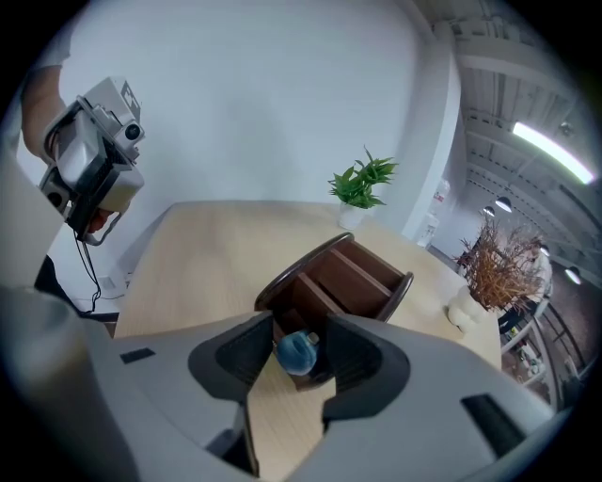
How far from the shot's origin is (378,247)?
1.409ft

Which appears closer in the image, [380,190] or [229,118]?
[229,118]

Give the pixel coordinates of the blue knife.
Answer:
[296,355]

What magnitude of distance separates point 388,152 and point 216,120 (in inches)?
37.68

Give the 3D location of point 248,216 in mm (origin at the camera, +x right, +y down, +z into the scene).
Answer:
(-173, -81, 444)

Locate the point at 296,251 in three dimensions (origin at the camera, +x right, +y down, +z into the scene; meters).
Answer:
(-0.012, 0.025, 0.328)

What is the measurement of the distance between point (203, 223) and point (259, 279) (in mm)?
261

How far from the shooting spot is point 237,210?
0.469 meters

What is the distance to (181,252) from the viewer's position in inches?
9.52

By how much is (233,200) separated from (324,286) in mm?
547

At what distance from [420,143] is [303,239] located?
111.9 cm

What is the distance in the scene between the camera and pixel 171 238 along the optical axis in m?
0.268

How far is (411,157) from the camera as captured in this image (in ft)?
2.561

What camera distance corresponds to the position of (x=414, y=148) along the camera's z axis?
74.6 cm

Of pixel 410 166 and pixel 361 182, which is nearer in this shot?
pixel 361 182

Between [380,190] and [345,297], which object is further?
[380,190]

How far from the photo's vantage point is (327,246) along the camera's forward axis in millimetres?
153

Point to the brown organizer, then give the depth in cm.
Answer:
[361,279], 13.1 cm

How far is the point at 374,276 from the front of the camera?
150 millimetres
